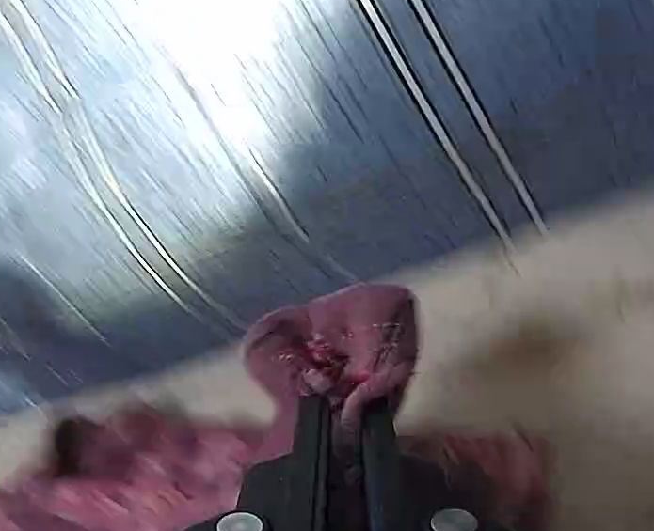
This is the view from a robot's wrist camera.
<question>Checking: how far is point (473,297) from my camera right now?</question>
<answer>19.8 cm.</answer>
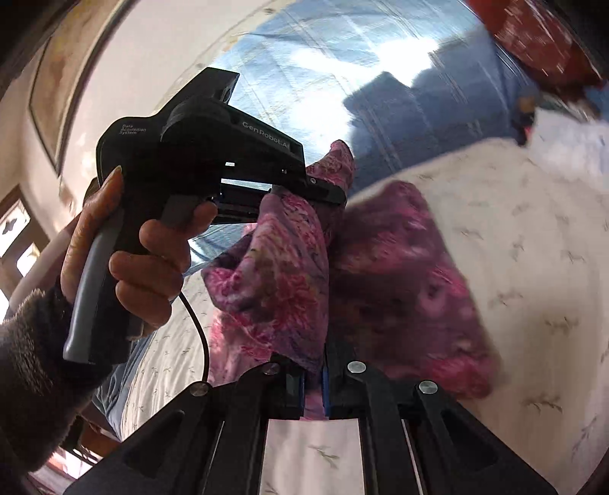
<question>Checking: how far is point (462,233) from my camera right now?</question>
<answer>15.8 cm.</answer>
